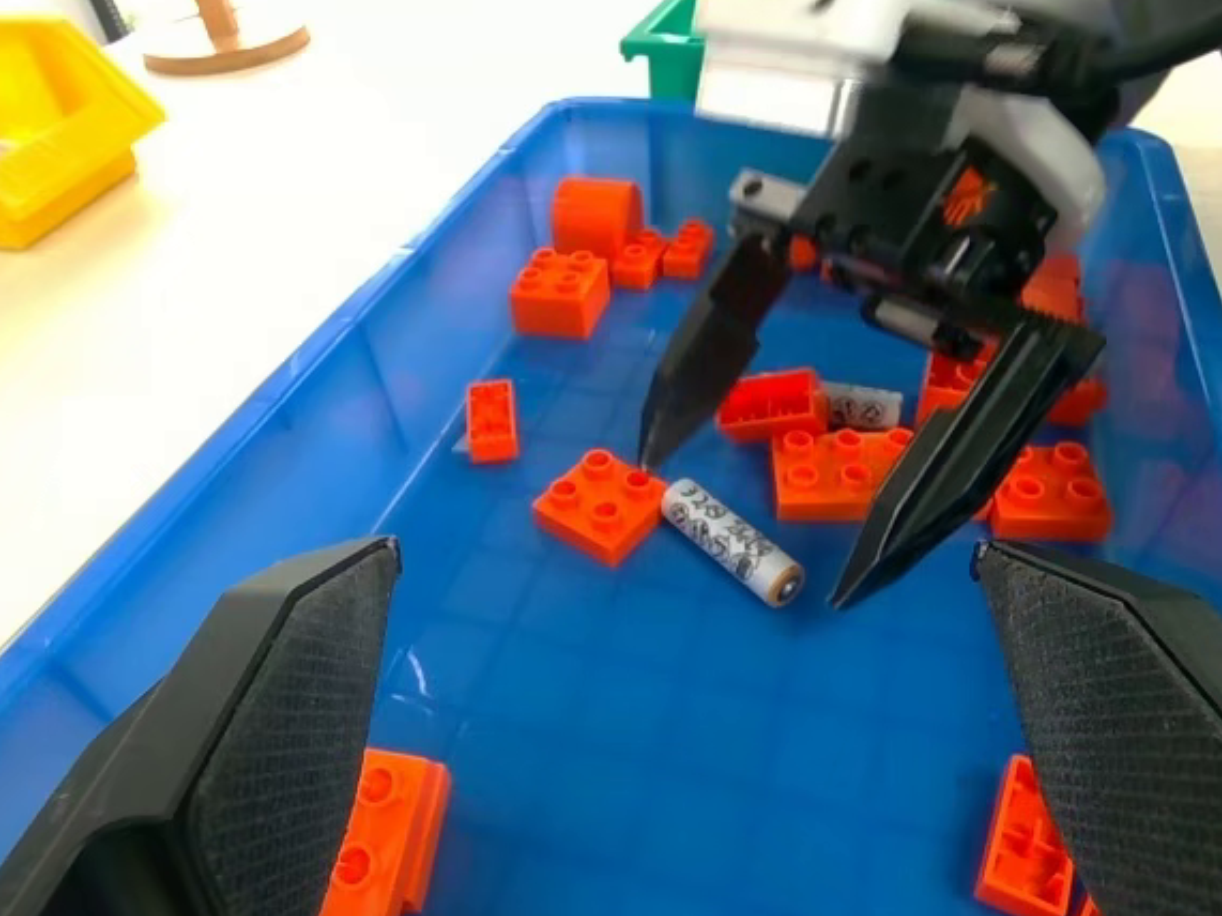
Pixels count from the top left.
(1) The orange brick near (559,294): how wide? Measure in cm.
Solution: 3.7 cm.
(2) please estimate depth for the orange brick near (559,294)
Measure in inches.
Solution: 12.4 in.
